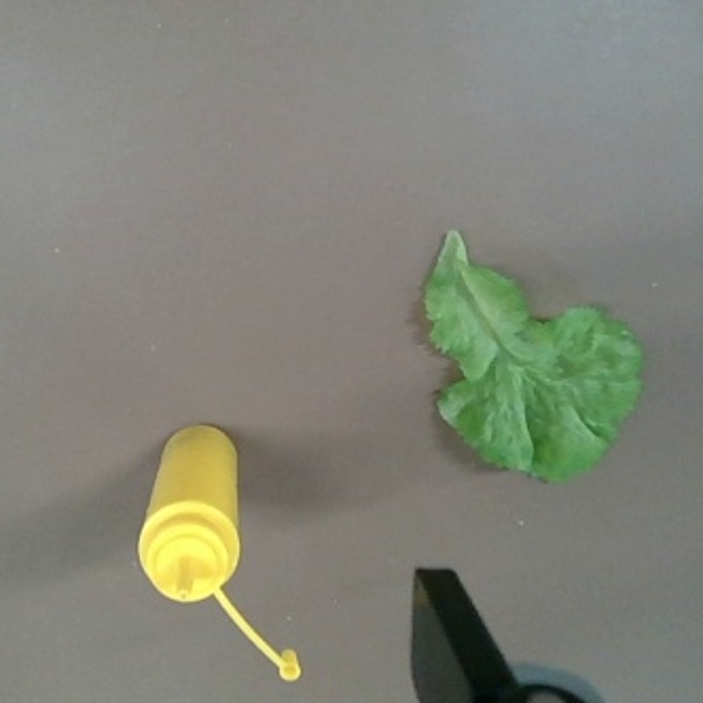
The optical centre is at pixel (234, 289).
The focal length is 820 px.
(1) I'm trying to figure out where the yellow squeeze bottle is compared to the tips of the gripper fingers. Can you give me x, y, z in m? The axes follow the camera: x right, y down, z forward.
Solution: (-0.009, 0.054, 0.208)
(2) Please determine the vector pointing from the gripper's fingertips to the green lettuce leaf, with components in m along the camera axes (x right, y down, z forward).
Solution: (0.206, 0.005, 0.345)
